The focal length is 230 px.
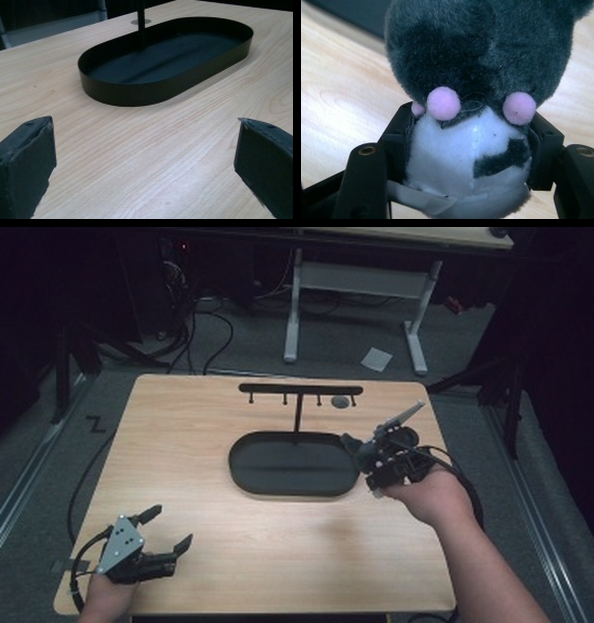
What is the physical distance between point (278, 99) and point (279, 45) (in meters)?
0.17

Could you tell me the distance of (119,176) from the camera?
19.7cm

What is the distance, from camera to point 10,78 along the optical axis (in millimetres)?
357

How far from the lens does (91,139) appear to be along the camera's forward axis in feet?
0.77

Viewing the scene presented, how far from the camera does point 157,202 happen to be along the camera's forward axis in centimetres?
17.7

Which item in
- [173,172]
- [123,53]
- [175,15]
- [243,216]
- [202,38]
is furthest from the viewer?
[175,15]

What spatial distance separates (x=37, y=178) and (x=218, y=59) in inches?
11.65

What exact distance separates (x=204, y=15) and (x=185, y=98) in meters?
0.38

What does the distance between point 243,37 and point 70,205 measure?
376 millimetres

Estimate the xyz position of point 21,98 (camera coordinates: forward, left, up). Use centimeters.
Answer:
(30.5, 17.2, 1.5)

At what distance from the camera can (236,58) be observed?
0.36 metres

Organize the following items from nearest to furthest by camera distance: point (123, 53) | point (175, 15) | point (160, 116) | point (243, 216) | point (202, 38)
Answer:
1. point (243, 216)
2. point (160, 116)
3. point (123, 53)
4. point (202, 38)
5. point (175, 15)

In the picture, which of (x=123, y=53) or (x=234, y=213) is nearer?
(x=234, y=213)

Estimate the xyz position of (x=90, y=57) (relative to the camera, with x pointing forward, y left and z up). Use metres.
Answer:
(0.351, 0.086, 0.079)

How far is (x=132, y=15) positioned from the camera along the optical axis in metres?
0.64

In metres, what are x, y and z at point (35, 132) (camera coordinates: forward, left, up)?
(0.077, 0.039, -0.008)

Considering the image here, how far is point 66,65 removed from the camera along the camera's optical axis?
38.7cm

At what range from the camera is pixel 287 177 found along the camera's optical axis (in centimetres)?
7.3

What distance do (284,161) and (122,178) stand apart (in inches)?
5.59

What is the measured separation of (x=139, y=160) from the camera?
0.21 m

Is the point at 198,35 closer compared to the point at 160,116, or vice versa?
the point at 160,116

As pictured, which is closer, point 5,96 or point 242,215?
point 242,215

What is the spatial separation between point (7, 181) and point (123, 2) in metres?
2.09
